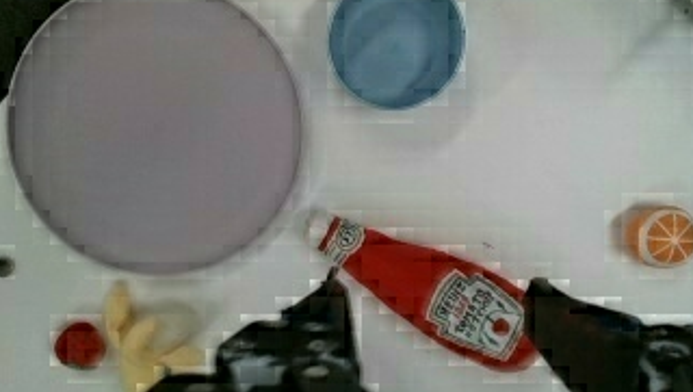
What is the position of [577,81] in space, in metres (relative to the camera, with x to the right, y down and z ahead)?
(0.206, -0.103, 0.609)

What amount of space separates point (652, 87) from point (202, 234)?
1.382 ft

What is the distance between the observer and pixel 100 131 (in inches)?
21.12

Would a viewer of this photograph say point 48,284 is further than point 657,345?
Yes

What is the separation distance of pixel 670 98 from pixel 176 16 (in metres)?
0.441

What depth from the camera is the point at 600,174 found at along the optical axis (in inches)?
24.06

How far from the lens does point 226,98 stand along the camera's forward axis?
1.797ft

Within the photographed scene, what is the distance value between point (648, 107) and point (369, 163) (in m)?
0.258

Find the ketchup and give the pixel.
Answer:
[432, 295]

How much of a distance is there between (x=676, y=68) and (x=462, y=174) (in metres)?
0.218

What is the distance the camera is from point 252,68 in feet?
1.794

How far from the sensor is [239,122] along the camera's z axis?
1.804 ft

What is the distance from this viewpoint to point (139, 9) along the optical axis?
20.82 inches

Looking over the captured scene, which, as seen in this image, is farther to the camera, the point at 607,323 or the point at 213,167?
the point at 213,167

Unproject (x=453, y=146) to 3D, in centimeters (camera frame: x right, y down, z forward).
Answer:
(9.5, -4.4, 59.6)

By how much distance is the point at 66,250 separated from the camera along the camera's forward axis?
1.862ft

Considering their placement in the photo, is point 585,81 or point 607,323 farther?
point 585,81

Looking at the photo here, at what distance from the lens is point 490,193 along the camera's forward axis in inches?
23.65
